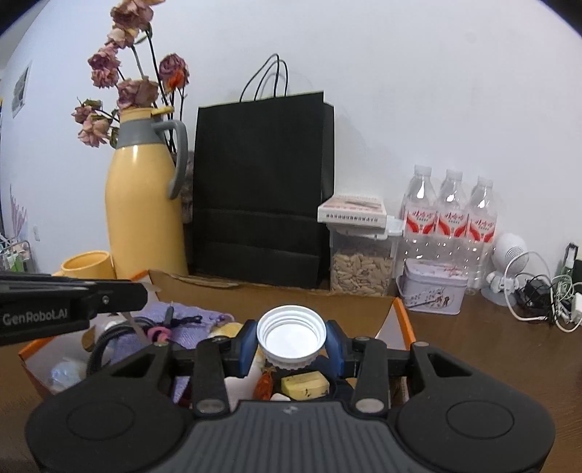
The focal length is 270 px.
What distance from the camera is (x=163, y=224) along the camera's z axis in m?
0.389

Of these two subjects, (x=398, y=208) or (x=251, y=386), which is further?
(x=398, y=208)

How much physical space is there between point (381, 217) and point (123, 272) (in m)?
0.405

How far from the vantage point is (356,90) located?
42.7 centimetres

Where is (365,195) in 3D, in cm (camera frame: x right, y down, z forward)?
(14.3, -12.7, 49.3)

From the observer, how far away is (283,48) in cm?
43.3

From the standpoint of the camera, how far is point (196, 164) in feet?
1.532

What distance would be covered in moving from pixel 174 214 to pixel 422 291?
408 millimetres

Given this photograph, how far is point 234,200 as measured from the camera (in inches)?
18.14

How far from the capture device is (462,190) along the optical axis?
15.88 inches

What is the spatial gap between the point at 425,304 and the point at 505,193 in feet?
0.954

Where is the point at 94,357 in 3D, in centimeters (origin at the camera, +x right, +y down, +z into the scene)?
(-18.4, 8.9, 19.3)

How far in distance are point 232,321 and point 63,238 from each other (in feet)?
3.890

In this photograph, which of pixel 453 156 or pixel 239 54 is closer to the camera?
pixel 453 156

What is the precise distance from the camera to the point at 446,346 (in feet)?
0.981

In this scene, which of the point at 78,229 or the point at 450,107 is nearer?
the point at 450,107

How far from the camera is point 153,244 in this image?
0.386 m

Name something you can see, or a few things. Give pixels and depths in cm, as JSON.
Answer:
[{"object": "brown worktop", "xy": [473, 349], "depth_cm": 28.7}]
